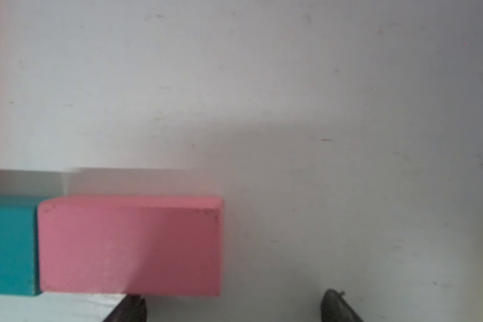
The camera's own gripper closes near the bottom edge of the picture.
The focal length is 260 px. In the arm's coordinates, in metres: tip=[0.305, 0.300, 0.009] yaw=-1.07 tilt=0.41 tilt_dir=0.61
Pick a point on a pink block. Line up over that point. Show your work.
Pink block: at (129, 244)
Going straight down, the gripper lands at: (237, 302)
Offset right in the picture ≈ -0.035 m
Offset up in the picture ≈ 0.026 m
Picture right, in the arm's axes = (cos(yaw), sin(yaw)) = (cos(-1.07), sin(-1.07)) = (0.480, -0.877)
Picture up, in the arm's axes = (-sin(yaw), cos(yaw)) = (0.877, 0.480)
Move = offset right · picture right + offset up · picture up = -0.035 · (0.480, -0.877) + 0.026 · (0.877, 0.480) = (0.006, 0.043) m
New position = tip + move = (0.305, 0.300) + (0.006, 0.043) = (0.311, 0.343) m
Distance to move = √(0.006² + 0.043²) = 0.043 m
Already lined up (within 0.02 m)? 0.043 ≥ 0.02, so no
